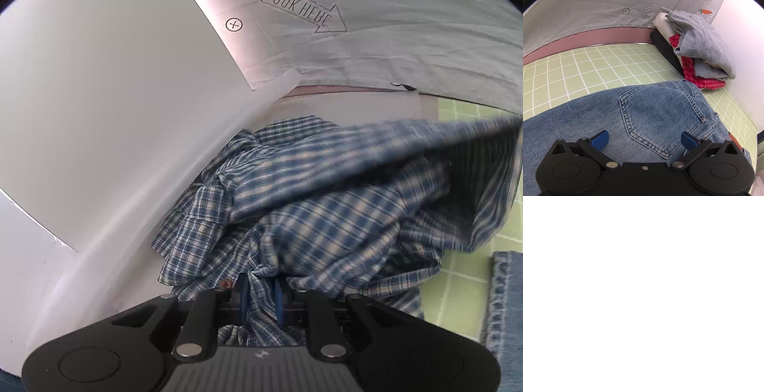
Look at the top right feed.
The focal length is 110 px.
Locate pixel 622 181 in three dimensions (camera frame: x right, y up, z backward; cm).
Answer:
(-1.1, -3.6, -4.3)

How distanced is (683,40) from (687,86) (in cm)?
11.4

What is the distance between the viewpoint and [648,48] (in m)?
0.42

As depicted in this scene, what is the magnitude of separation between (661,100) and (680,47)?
140mm

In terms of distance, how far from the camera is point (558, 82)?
0.18 m

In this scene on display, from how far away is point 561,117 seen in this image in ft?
0.43

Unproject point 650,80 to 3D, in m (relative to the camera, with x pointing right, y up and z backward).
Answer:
(0.011, 0.060, -0.280)

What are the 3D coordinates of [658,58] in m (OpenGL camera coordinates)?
(0.043, 0.169, -0.383)

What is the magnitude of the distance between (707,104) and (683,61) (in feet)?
0.48

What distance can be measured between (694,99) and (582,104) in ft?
0.71

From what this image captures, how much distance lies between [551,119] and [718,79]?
0.50 metres

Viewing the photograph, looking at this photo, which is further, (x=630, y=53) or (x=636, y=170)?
(x=630, y=53)

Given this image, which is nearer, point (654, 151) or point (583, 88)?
point (654, 151)

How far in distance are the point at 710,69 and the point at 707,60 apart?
55mm

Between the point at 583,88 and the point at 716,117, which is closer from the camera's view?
the point at 583,88

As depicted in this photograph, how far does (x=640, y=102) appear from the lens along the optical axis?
0.616 feet

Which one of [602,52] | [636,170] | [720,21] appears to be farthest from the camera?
[720,21]

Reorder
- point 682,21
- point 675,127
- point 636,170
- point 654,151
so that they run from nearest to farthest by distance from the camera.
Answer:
point 636,170, point 654,151, point 675,127, point 682,21

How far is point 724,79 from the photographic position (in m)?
0.36

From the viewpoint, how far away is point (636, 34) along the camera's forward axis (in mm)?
390

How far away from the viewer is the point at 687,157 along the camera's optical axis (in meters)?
0.06

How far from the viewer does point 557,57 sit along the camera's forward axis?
0.22 metres

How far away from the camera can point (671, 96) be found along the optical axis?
0.687 feet
